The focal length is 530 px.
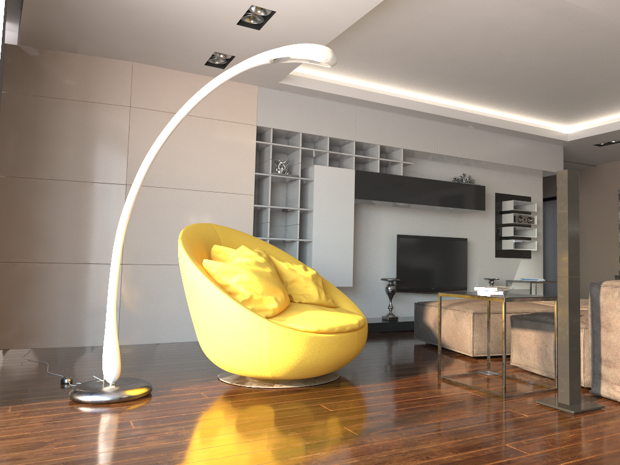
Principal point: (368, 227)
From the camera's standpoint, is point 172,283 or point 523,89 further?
point 523,89

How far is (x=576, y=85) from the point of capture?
224 inches

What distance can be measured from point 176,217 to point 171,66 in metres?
1.37

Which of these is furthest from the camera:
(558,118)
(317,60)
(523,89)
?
(558,118)

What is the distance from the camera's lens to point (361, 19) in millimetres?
4258

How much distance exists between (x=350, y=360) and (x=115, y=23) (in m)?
3.03

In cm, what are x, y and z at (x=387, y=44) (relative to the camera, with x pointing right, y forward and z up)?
(17, 473, 162)

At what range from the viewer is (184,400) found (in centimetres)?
281

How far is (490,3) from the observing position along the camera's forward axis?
156 inches

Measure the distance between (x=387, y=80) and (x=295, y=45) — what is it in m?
3.25

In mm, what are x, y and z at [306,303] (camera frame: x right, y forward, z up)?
(-427, 3634, -517)

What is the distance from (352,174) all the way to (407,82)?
1.15 m

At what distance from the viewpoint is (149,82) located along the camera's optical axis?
4809 mm

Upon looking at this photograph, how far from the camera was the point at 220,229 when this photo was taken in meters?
3.80

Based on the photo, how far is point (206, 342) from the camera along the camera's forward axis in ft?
9.82

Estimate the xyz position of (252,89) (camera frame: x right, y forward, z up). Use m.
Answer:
(-1.15, 5.31, 1.37)

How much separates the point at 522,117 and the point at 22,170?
558 centimetres

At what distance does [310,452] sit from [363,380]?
133 cm

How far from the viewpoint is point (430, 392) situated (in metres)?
3.11

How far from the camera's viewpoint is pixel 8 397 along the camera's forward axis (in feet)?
9.19

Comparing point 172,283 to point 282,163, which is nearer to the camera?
point 172,283

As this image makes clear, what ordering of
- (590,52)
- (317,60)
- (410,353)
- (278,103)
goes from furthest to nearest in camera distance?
(278,103), (590,52), (410,353), (317,60)

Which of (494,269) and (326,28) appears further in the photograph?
(494,269)
